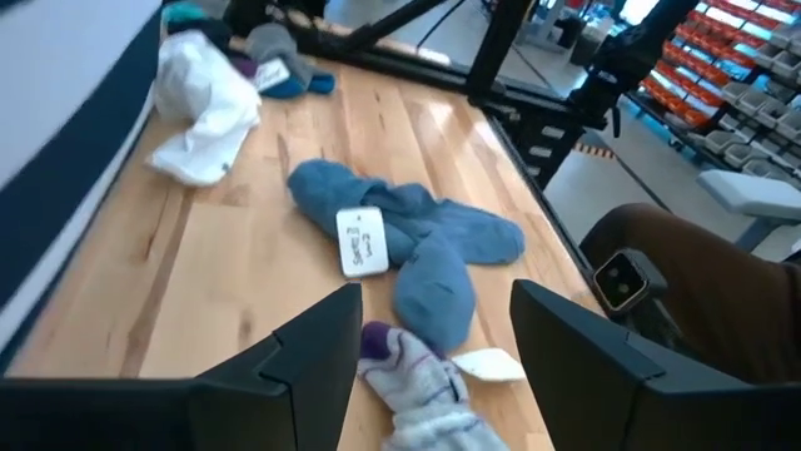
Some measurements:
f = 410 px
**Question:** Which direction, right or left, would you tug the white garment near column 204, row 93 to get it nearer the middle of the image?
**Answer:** right

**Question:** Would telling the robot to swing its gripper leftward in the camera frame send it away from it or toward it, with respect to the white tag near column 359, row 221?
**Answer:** toward it

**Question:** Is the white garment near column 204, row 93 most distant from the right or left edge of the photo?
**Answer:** right

